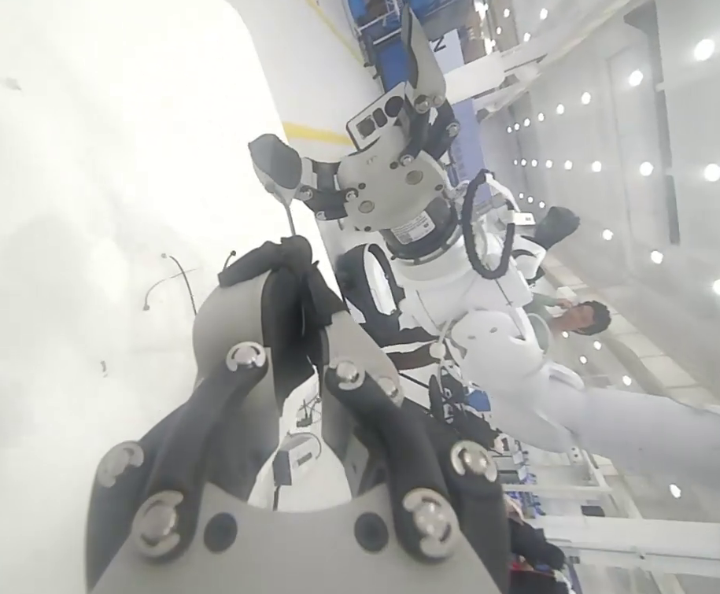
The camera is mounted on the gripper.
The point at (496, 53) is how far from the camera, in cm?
Around 534.6cm.
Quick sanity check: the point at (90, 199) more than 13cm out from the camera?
yes
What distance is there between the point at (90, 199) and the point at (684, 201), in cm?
I get 622.7cm.
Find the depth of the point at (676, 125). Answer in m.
Estimated at 4.719m.
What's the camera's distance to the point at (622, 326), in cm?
It's about 551.9cm away.
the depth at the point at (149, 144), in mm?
About 310mm.
